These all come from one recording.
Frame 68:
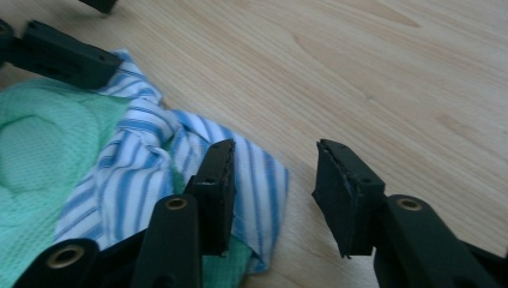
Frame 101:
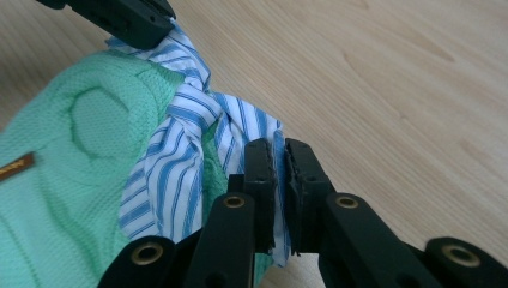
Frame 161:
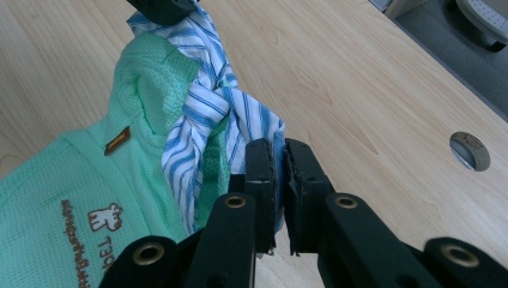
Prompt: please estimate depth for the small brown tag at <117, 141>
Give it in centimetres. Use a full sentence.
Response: The distance between the camera and the small brown tag at <117, 141> comes out to 21.7 cm.

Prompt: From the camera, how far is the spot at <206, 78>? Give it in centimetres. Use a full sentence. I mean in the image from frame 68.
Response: The spot at <206, 78> lies at roughly 14.8 cm from the camera.

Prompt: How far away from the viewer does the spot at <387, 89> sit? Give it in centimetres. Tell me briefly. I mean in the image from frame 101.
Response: The spot at <387, 89> sits 16.8 cm from the camera.

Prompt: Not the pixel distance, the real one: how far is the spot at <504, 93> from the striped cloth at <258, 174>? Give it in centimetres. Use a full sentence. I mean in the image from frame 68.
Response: The estimated distance from the striped cloth at <258, 174> to the spot at <504, 93> is 13.9 cm.

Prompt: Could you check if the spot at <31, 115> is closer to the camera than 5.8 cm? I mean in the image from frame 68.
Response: no

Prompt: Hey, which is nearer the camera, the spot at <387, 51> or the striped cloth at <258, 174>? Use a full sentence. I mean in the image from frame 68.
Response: Of the spot at <387, 51> and the striped cloth at <258, 174>, the shallower in depth is the striped cloth at <258, 174>.

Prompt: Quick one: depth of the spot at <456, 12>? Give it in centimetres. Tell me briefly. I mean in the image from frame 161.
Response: The spot at <456, 12> sits 140.0 cm from the camera.

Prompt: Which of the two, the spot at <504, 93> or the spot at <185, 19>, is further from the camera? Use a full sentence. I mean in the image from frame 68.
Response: For the spot at <504, 93> versus the spot at <185, 19>, the deeper object is the spot at <185, 19>.

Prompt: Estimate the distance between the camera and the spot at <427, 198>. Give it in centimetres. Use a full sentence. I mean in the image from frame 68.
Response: The estimated depth of the spot at <427, 198> from the camera is 11.5 cm.

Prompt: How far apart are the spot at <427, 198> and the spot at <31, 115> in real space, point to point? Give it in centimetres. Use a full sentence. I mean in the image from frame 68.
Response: As the crow flies, the spot at <427, 198> to the spot at <31, 115> is 19.9 cm.

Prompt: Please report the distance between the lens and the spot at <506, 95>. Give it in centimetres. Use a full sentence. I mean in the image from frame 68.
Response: The distance between the lens and the spot at <506, 95> is 13.3 cm.

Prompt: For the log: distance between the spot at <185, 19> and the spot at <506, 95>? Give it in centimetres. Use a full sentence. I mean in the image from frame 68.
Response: As the crow flies, the spot at <185, 19> to the spot at <506, 95> is 18.6 cm.

